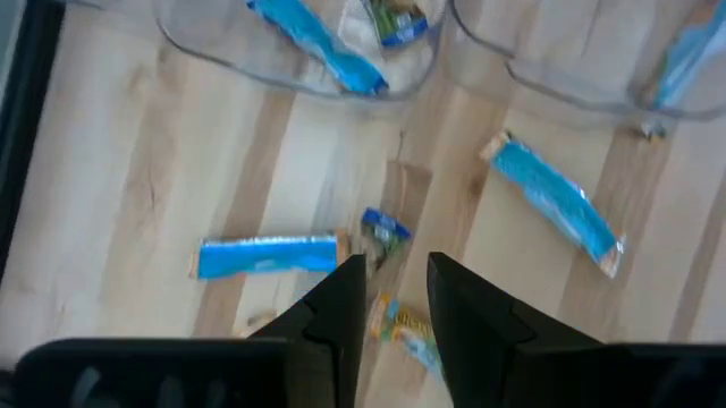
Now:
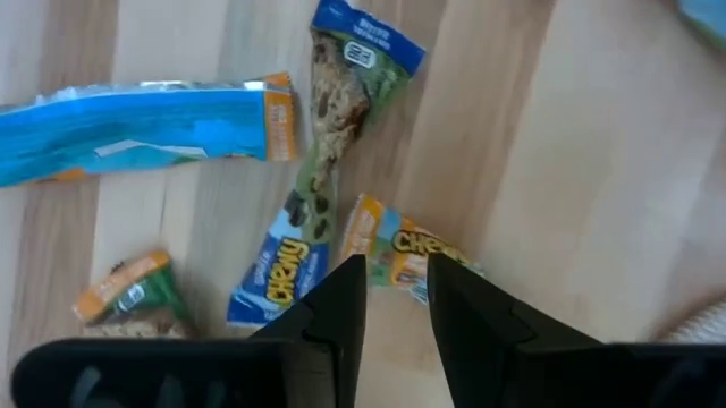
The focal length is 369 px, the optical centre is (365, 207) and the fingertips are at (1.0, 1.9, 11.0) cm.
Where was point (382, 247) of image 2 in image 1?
[388, 321]
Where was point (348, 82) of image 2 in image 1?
[376, 246]
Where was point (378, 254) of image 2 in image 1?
[386, 325]
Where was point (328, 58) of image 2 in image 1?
[367, 234]
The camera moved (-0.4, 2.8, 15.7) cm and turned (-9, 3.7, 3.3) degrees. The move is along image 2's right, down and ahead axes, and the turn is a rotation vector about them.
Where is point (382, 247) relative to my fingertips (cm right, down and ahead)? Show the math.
Same point in image 1: (388, 321)
Lens distortion: small, but the shift is too small to rely on once the turn is undone
Depth ≈ 15.6 cm
Right of the camera = (x − centre x) × depth / focal length = (382 − 365) × 15.6 / 369 = 0.7 cm
Down from the camera = (y − centre y) × depth / focal length = (247 − 207) × 15.6 / 369 = 1.7 cm
Offset = (right, down, depth) − fingertips = (0.7, 1.7, 15.6) − (1.0, 1.9, 11.0) = (-0.3, -0.2, 4.6) cm
Would closing now pinch that exact spot? no
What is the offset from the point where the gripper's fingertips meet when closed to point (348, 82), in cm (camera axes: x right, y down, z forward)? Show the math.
Same point in image 1: (376, 246)
Lens distortion: small
Without the rotation = (376, 246) rotated by (9, -3.7, -3.3) degrees = (353, 188)
Disparity in y = 188 − 82 = 106 px
Pixels from centre = 188 − 207 = -19 px
Depth = (focal length × move down − pixels from centre × move ahead) / disparity = (369 × 2.8 − (-19) × 15.7) / 106 = (1033.2 − (-298.3)) / 106 = 1331.5 / 106 = 12.6 cm
Right of the camera = (x − centre x) × depth / focal length = (348 − 365) × 12.6 / 369 = -0.6 cm
Down from the camera = (y − centre y) × depth / focal length = (82 − 207) × 12.6 / 369 = -4.3 cm
Offset = (right, down, depth) − fingertips = (-0.6, -4.3, 12.6) − (1.0, 1.9, 11.0) = (-1.6, -6.2, 1.6) cm
Would closing now pinch that exact spot? no
